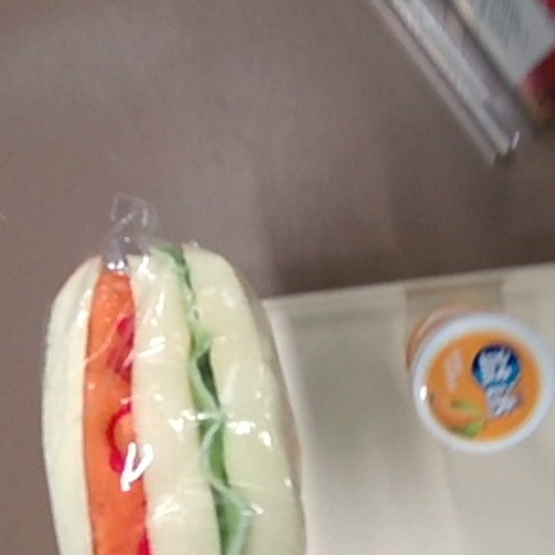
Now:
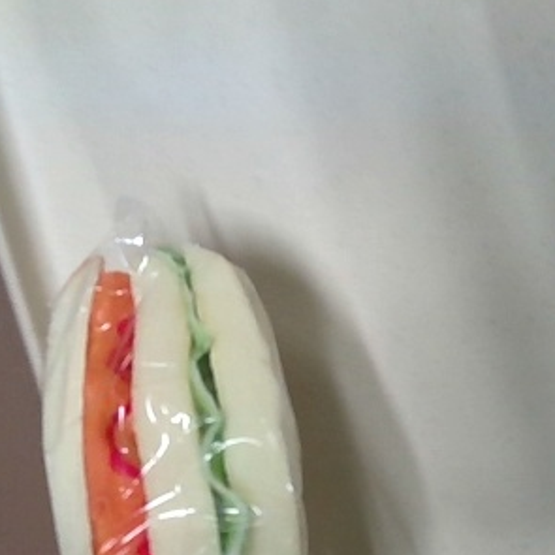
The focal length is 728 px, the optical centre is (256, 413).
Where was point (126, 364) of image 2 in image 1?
moved
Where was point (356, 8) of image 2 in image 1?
[387, 447]
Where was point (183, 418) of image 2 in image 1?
moved
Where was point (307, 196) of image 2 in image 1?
[357, 520]
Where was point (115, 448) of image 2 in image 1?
moved
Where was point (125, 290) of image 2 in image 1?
moved
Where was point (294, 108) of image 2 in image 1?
[355, 482]
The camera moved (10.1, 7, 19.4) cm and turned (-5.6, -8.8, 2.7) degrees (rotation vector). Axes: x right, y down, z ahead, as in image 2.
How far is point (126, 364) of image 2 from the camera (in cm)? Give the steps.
Same point in image 1: it moved, so can't triangulate
Estimated depth ≈ 14.3 cm
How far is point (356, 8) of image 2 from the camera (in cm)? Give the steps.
Same point in image 1: (387, 447)
Lens distortion: small
With the camera's turn undone = (387, 447) rotated by (5.6, 8.8, -2.7) degrees = (507, 366)
Parallax in y = 366 - 8 = 358 px
Pixels from centre = 366 - 413 = -47 px
Depth = (focal length * move down - pixels from centre * move ahead) / parallax = (728 * 7 - (-47) * 19.4) / 358 = (5096 - (-911.8)) / 358 = 6007.8 / 358 = 16.8 cm
